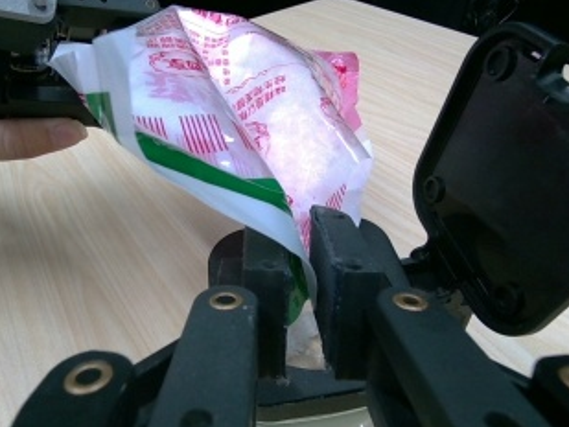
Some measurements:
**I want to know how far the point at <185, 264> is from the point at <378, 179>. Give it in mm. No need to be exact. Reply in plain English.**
The distance separating the point at <185, 264> and the point at <378, 179> is roughly 162 millimetres.

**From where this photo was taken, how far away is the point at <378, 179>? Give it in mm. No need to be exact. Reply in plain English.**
The z-distance from the camera to the point at <378, 179> is 319 millimetres.

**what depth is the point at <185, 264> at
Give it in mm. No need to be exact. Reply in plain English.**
The camera sees the point at <185, 264> at a depth of 259 millimetres.

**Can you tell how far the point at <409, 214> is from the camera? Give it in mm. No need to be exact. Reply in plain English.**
From the viewpoint of this photo, the point at <409, 214> is 291 millimetres away.

